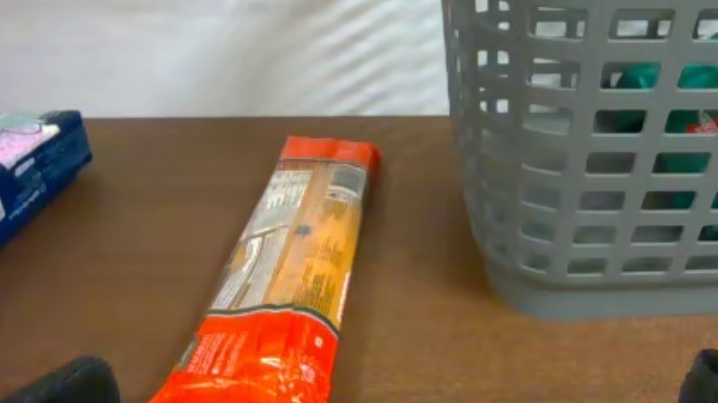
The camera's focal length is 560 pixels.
deeper of pixel (570, 349) and pixel (623, 7) = pixel (570, 349)
sensor-to-pixel (151, 256) distance (centimeters) = 41.8
pixel (238, 152) rearward offset from pixel (479, 130) (centimeters) = 27.7
3D dist pixel (238, 152) to pixel (623, 7) (centimeters) = 41.9
